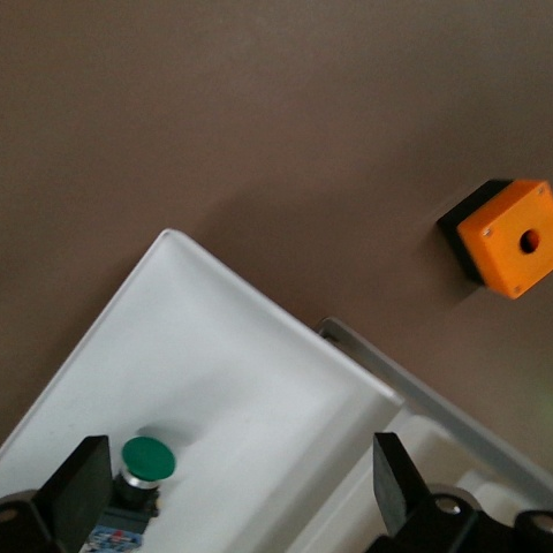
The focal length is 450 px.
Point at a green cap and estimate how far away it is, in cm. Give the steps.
Position in the image: (149, 460)
Opposite edges: (123, 459), (174, 459)
Apparent size = 174 - 123 = 51 px
Real size: about 3.4 cm
Distance from the camera = focal length * real size / apparent size = 450 * 3.4 / 51 = 30.0 cm
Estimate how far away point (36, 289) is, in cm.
35.7
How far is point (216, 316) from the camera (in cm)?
31.8
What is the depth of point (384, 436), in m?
0.143
